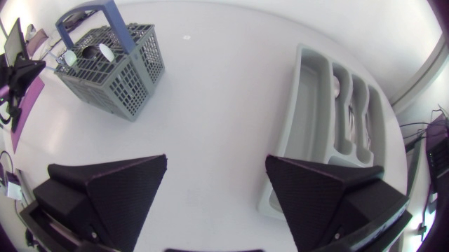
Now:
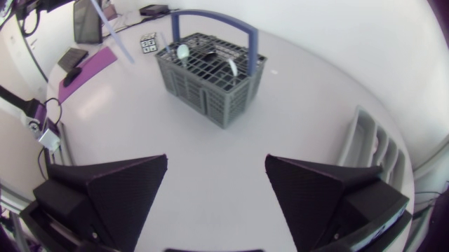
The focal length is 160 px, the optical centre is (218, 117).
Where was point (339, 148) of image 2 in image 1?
[286, 101]
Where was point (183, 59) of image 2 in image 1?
[73, 64]
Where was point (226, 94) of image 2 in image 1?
[101, 87]
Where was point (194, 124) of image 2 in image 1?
[106, 127]
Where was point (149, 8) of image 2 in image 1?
[68, 19]
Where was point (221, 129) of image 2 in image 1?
[130, 122]
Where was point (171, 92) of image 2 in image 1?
[83, 100]
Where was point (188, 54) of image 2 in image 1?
[76, 58]
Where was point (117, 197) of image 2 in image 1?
on the gripper
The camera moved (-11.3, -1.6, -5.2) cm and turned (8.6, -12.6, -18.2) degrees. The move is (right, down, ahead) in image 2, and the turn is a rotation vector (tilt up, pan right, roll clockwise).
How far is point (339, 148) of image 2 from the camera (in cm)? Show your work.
Same point in image 1: (286, 101)
Lens distortion: too large to triangulate
Estimated depth ≈ 31.3 cm
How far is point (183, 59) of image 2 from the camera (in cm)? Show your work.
Same point in image 1: (73, 64)
Lens distortion: too large to triangulate
Estimated depth ≈ 31.7 cm
